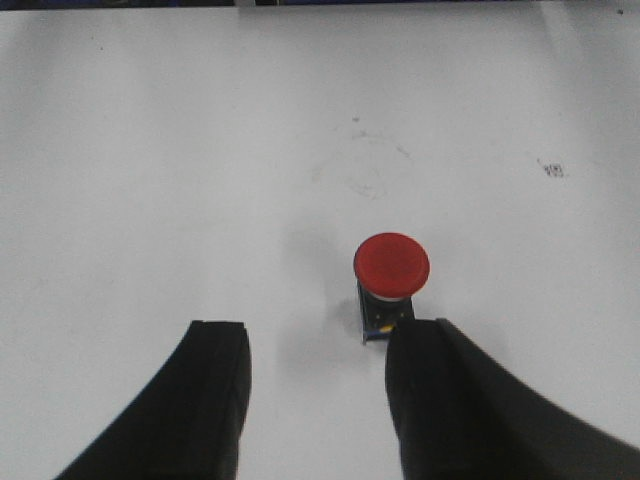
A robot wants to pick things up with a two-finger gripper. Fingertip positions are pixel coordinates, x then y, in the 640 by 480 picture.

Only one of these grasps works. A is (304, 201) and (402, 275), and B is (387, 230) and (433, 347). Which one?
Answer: B

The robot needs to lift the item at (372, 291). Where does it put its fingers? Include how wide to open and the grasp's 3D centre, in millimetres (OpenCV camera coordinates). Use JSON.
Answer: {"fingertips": [[332, 276], [441, 302]], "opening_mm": 61, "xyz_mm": [37, 36, 273]}

